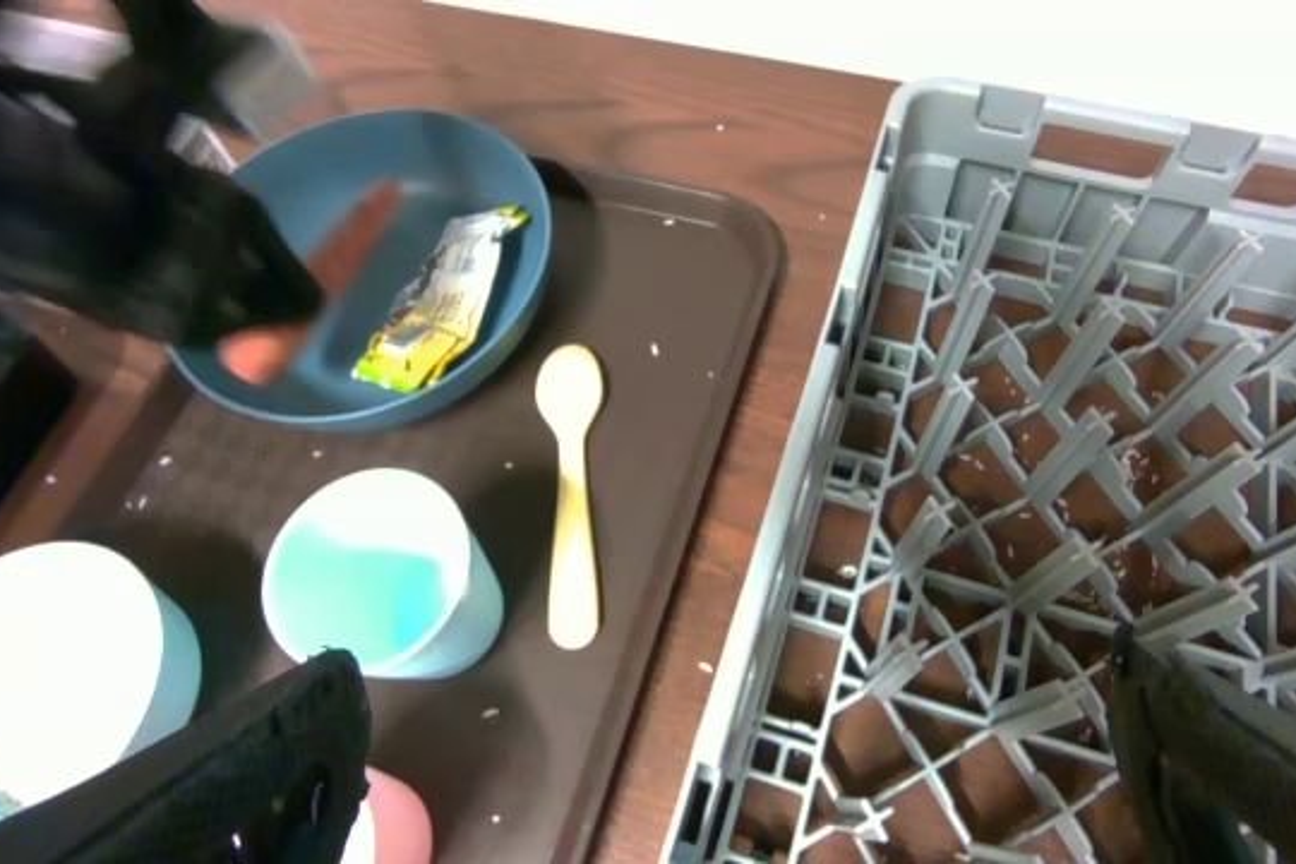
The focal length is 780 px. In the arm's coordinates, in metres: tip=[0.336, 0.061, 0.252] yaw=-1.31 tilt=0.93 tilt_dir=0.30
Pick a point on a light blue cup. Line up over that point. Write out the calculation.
Light blue cup: pixel (380, 589)
Going straight down, the gripper lands at: (751, 809)
Error right in the image: about -0.155 m
Error up in the image: about 0.080 m
Image right, in the arm's axes = (cos(yaw), sin(yaw)) = (cos(-1.31), sin(-1.31)) = (0.258, -0.966)
Image up, in the arm's axes = (-sin(yaw), cos(yaw)) = (0.966, 0.258)
Move = error right * image right + error up * image up = -0.155 * (0.258, -0.966) + 0.080 * (0.966, 0.258) = (0.037, 0.170) m
Goal = tip + move = (0.336, 0.061) + (0.037, 0.170) = (0.373, 0.231) m
Length of the move = sqrt(0.037^2 + 0.170^2) = 0.174 m
Lined up already (within 0.02 m)? 0.174 >= 0.02, so no
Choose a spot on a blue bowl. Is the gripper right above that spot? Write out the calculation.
Blue bowl: pixel (459, 169)
Going straight down, the gripper lands at: (751, 809)
Error right in the image: about -0.166 m
Error up in the image: about 0.329 m
Image right, in the arm's axes = (cos(yaw), sin(yaw)) = (cos(-1.31), sin(-1.31)) = (0.258, -0.966)
Image up, in the arm's axes = (-sin(yaw), cos(yaw)) = (0.966, 0.258)
Move = error right * image right + error up * image up = -0.166 * (0.258, -0.966) + 0.329 * (0.966, 0.258) = (0.275, 0.245) m
Goal = tip + move = (0.336, 0.061) + (0.275, 0.245) = (0.611, 0.306) m
Length of the move = sqrt(0.275^2 + 0.245^2) = 0.368 m
Lined up (within 0.02 m)? 0.368 >= 0.02, so no
